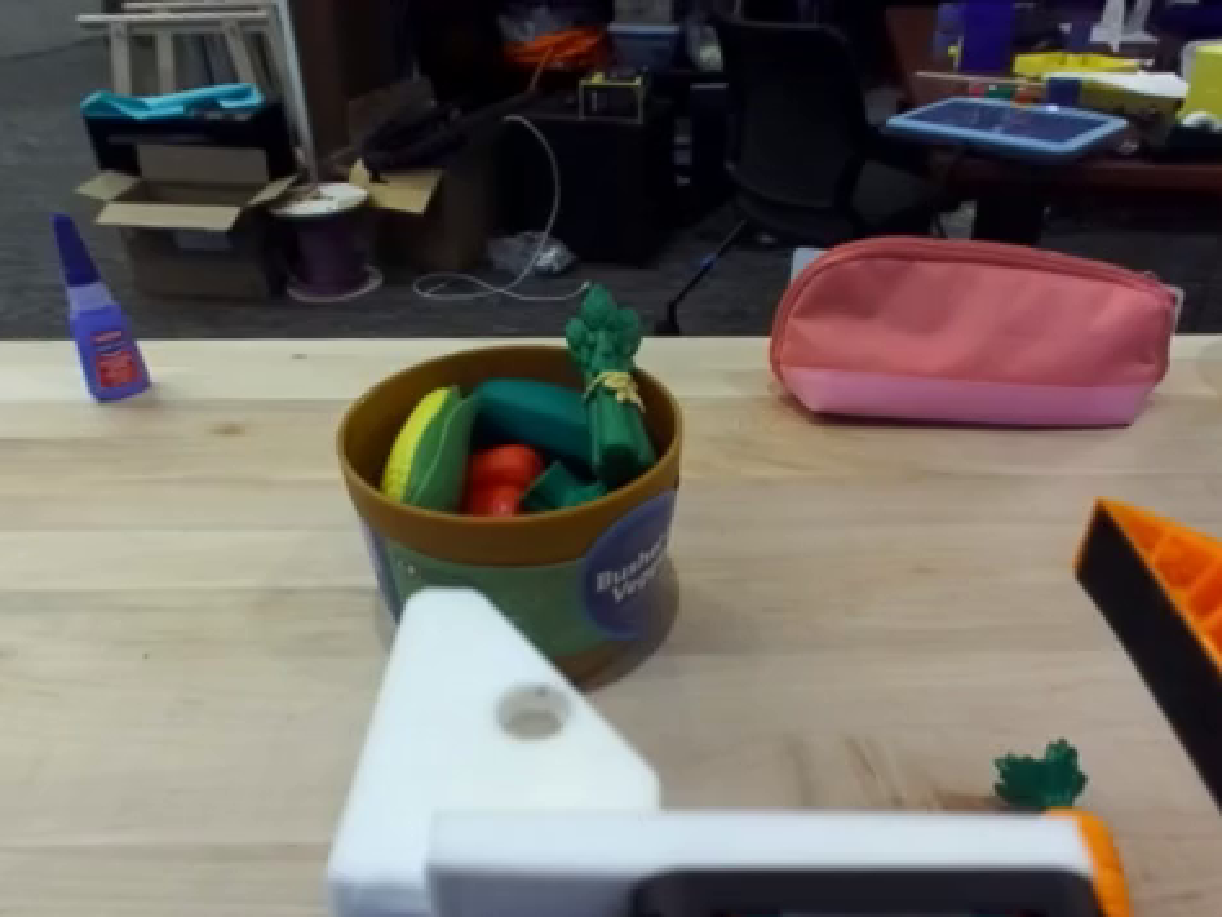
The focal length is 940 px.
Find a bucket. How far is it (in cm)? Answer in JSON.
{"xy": [520, 528], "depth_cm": 33.7}
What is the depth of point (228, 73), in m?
3.216
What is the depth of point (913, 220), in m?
2.005
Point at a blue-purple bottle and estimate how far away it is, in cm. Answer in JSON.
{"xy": [96, 316], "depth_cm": 58.0}
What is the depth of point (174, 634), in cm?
42.1
